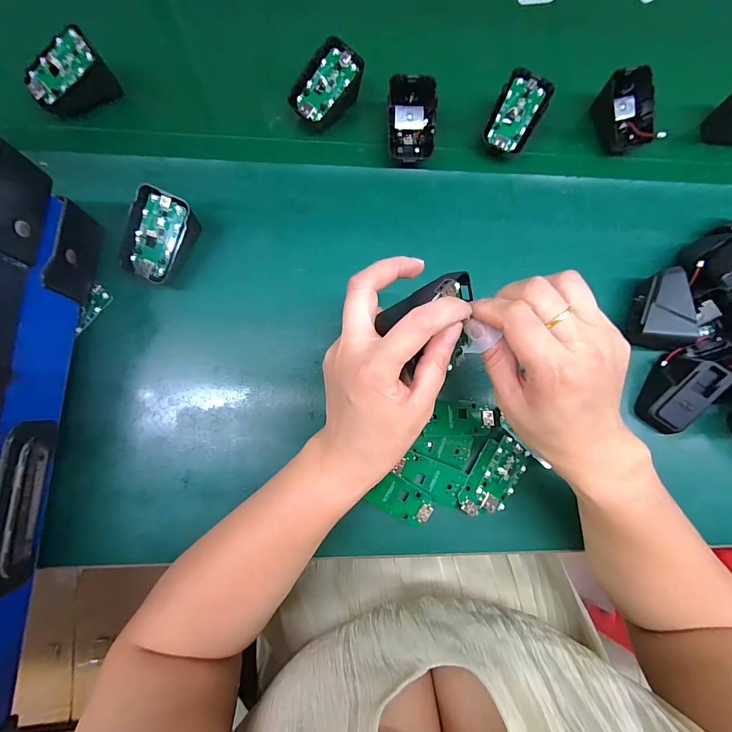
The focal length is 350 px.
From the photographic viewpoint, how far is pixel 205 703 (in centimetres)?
19.9

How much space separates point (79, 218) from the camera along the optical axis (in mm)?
277

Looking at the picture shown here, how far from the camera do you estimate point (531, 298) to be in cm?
18.7

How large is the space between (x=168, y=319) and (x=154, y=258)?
51mm

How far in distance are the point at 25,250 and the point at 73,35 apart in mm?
212

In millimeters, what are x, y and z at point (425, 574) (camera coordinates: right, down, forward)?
(51, 179, 303)

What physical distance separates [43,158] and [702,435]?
0.64 m

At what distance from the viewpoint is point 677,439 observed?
31.9 centimetres

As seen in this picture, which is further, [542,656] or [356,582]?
[356,582]

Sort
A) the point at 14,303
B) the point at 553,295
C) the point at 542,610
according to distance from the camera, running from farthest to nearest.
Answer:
the point at 542,610
the point at 14,303
the point at 553,295

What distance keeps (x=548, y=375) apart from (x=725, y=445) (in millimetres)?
288

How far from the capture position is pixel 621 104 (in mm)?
353

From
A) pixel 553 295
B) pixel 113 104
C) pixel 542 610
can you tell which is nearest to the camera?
pixel 553 295

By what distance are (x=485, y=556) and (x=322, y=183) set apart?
0.38m

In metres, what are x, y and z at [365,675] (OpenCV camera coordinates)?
(0.000, 0.174, 0.198)

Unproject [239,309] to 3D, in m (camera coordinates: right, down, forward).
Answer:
(-0.111, -0.050, 0.308)

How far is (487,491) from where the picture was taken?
0.965 ft

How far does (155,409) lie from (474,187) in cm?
34.9

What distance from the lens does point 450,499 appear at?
0.29 m

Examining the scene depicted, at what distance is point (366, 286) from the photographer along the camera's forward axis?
20.2 centimetres

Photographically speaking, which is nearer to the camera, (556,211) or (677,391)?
(677,391)

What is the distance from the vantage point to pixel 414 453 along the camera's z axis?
29.3cm

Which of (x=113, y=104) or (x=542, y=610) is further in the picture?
(x=113, y=104)
